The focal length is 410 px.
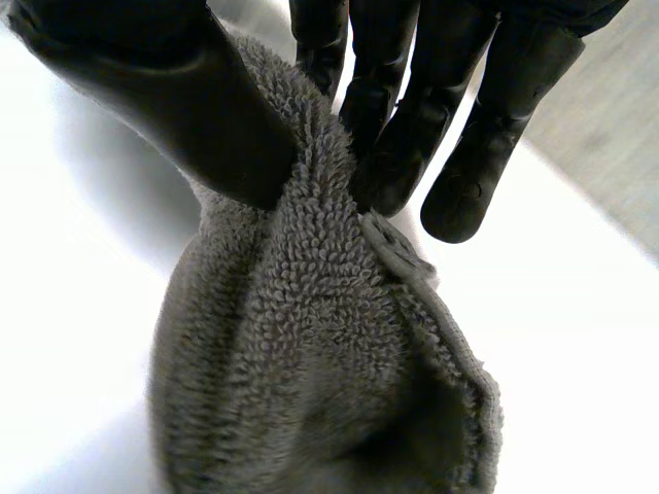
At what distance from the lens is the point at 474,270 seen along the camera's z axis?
46.2cm

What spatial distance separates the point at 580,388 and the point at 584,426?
0.039 m

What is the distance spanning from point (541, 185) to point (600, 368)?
0.281m

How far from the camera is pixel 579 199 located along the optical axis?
0.624 metres

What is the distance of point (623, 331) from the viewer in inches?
19.14

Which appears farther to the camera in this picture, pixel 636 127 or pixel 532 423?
pixel 636 127

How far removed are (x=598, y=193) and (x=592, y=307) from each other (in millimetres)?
227

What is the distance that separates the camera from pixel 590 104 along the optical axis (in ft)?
1.987

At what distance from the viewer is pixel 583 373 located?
0.432m

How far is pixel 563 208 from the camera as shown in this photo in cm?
59.4

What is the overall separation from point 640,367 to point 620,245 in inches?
7.95

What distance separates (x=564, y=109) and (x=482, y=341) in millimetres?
435

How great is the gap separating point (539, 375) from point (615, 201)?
361mm

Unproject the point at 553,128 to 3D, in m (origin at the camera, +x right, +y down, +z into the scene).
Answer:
(0.366, -0.186, 0.646)

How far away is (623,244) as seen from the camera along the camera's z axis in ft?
1.952

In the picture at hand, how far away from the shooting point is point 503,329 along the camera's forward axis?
1.410 feet

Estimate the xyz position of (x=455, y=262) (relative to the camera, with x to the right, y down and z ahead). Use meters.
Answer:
(0.147, 0.022, 0.459)

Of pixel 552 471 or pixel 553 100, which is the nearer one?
pixel 552 471

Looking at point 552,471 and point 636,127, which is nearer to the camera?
point 552,471

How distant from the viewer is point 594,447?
389mm

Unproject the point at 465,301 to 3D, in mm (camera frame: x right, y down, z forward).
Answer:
(150, 62, 435)
